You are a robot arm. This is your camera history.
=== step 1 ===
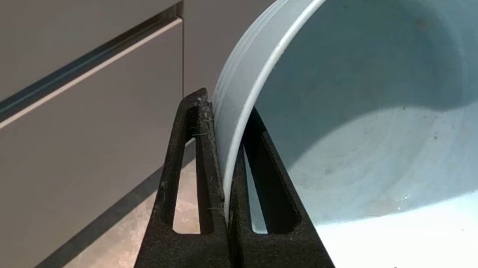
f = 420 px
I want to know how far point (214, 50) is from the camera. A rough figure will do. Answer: 776 millimeters
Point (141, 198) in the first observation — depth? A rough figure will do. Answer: 878 millimeters
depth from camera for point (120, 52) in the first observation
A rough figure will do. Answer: 573 millimeters
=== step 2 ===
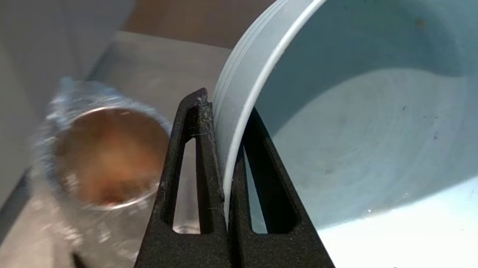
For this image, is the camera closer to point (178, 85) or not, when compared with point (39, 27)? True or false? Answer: false
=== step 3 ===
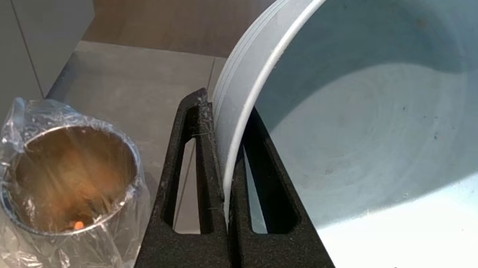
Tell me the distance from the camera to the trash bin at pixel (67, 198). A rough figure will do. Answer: 706 millimeters
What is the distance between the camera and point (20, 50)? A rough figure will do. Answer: 776 millimeters
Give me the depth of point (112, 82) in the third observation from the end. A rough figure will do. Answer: 585 millimeters
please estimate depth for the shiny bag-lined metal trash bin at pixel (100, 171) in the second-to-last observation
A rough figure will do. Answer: 728 millimeters
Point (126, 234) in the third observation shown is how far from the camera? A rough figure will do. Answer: 552 millimeters
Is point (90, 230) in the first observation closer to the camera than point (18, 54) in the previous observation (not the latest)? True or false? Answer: false
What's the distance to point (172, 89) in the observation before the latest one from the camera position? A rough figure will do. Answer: 1104 millimeters
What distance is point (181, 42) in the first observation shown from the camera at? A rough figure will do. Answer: 682 millimeters
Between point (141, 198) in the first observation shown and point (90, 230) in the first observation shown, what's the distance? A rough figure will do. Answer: 123 millimeters
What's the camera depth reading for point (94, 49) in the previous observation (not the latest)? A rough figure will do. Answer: 964 millimeters
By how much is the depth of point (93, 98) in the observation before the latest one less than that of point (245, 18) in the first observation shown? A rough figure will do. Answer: 150 millimeters
